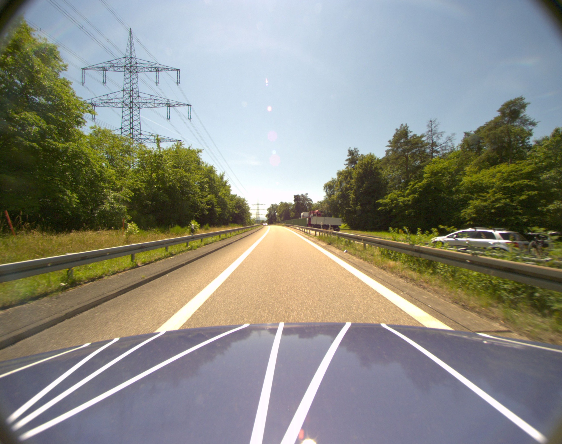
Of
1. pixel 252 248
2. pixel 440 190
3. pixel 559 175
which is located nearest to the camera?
pixel 252 248

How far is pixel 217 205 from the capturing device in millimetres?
36528

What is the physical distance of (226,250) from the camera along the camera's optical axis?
11.8 meters

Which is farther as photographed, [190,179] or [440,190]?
[440,190]

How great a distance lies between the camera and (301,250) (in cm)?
1088

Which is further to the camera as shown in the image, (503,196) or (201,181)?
(201,181)

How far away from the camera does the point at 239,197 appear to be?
183ft

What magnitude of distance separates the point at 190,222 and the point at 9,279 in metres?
22.4

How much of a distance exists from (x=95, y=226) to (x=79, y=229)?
0.89 metres

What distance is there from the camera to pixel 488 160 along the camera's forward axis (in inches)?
1095

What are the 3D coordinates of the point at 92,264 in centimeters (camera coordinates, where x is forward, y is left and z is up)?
(489, 470, -100)

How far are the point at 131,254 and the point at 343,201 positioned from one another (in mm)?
40006

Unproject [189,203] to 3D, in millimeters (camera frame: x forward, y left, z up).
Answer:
(24389, 11477, 2515)

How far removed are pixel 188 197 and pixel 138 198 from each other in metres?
6.32

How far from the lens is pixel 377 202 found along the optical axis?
36038 millimetres

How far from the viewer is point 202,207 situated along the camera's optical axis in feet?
91.3

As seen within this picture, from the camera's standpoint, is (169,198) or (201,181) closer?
(169,198)

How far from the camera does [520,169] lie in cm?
2152

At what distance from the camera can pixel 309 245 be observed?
13.0 m

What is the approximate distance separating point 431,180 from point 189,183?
1224 inches

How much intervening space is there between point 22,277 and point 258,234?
72.6ft

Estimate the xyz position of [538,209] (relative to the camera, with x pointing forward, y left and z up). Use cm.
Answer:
(1925, -2500, 144)

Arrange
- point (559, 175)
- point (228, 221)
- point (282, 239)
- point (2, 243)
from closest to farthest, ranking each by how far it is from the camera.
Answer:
point (2, 243) < point (282, 239) < point (559, 175) < point (228, 221)
